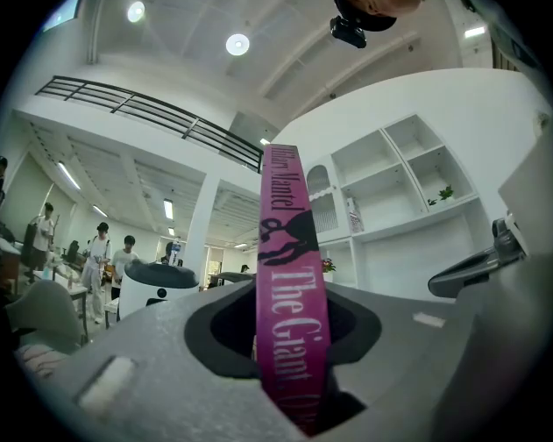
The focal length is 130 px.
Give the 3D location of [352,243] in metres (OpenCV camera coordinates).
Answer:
(0.402, 0.120, 0.638)

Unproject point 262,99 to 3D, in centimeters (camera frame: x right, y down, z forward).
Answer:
(-43.1, -361.0, 307.0)

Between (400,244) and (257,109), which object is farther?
(257,109)

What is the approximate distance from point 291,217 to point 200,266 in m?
1.65

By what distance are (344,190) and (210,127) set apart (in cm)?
280.7

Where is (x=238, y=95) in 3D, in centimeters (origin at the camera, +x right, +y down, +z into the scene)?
(-102.8, -336.8, 264.6)

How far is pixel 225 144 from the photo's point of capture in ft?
7.40

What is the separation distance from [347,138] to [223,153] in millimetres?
2138

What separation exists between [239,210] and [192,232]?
69.79 inches

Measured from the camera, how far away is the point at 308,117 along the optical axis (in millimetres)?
1745

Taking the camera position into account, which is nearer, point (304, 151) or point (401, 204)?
point (401, 204)

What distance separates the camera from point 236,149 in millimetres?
2438

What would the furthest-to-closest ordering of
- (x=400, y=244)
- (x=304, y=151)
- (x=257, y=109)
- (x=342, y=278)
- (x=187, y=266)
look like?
(x=257, y=109) → (x=304, y=151) → (x=187, y=266) → (x=342, y=278) → (x=400, y=244)

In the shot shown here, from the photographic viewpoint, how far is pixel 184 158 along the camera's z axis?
1.55 meters

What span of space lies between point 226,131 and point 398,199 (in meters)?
2.98

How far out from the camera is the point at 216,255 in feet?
20.38

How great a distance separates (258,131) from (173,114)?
93.07 inches

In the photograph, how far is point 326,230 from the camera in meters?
0.76

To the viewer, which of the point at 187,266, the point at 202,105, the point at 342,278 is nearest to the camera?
the point at 342,278

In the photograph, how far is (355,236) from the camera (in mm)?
649

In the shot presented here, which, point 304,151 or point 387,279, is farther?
point 304,151

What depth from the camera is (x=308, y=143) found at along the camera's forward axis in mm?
1576

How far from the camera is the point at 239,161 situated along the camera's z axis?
2.51m
